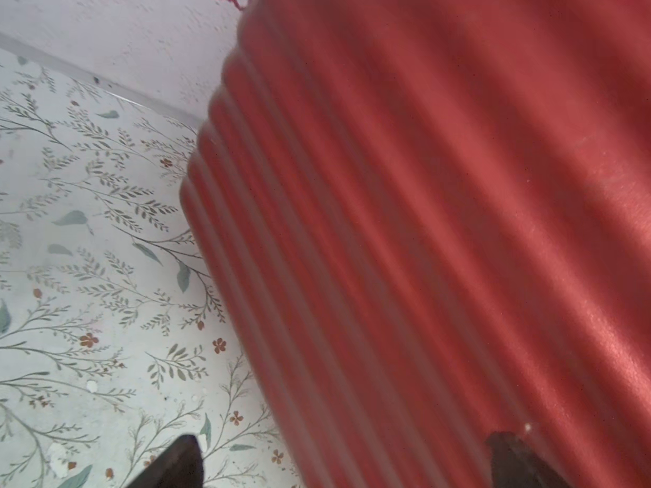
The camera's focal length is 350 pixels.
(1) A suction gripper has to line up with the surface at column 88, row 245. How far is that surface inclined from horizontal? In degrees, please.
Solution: 0 deg
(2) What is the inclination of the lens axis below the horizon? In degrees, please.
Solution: 45 deg
